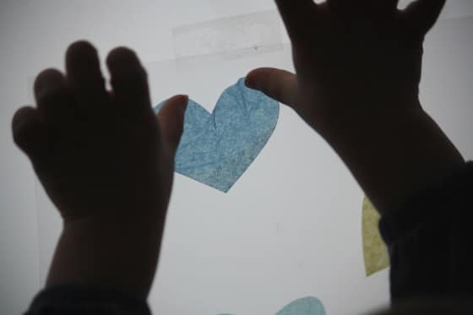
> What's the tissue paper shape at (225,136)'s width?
About 2.7 in
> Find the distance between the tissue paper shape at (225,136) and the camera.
About 12.6 in
